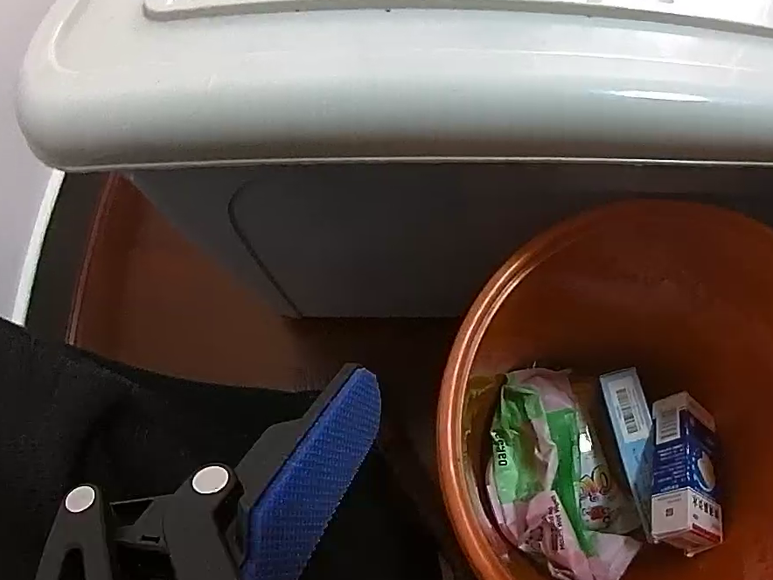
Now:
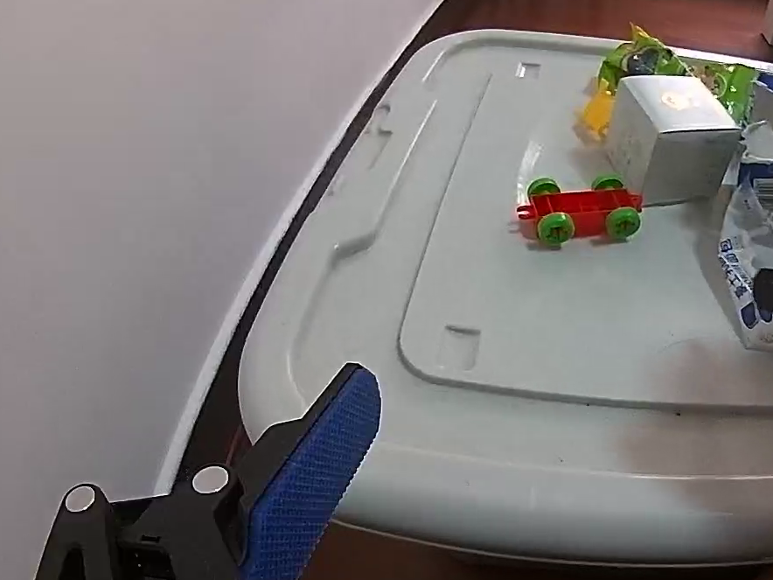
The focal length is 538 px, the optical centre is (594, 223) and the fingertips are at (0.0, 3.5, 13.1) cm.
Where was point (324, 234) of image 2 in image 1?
out of view
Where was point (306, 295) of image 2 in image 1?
out of view
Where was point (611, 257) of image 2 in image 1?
out of view
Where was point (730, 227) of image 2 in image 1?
out of view
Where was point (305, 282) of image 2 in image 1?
out of view
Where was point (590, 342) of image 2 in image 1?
out of view
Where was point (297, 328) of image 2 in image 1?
[70, 13]
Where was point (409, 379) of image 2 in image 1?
[145, 22]
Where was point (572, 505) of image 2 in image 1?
[249, 81]
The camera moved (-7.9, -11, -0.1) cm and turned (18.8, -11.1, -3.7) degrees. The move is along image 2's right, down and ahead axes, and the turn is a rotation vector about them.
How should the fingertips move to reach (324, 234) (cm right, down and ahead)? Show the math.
Match in image 1: out of view, so can't triangulate
Depth ≈ 27.8 cm
Right of the camera ≈ -15.3 cm
Down from the camera ≈ 0.6 cm
From the fingertips = (right, down, depth) - fingertips = (-15.3, 0.6, 27.8) - (0.0, 3.5, 13.1) = (-15.3, -2.9, 14.7) cm
If I closed now, would that point be between the fingertips? no
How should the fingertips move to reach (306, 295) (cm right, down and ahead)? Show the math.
Match in image 1: out of view, so can't triangulate
Depth ≈ 24.5 cm
Right of the camera ≈ -14.8 cm
Down from the camera ≈ 3.7 cm
From the fingertips = (right, down, depth) - fingertips = (-14.8, 3.7, 24.5) - (0.0, 3.5, 13.1) = (-14.8, 0.2, 11.4) cm
If I closed now, would that point be between the fingertips? no
